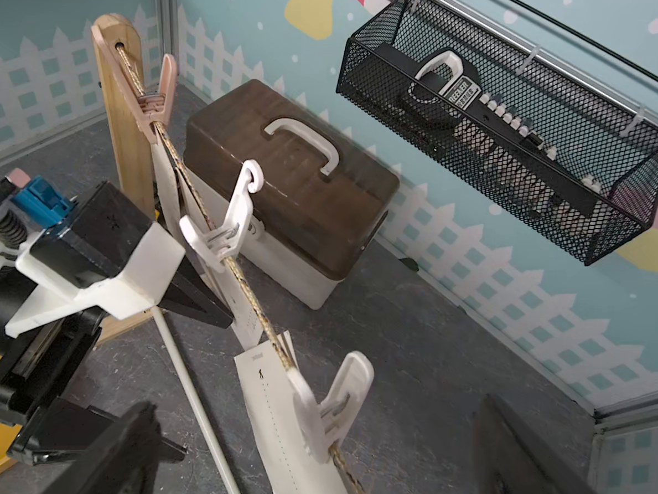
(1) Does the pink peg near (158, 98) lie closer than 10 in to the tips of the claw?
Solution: yes
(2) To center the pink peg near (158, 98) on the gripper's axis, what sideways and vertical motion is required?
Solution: 3.8 in left and 1.9 in up
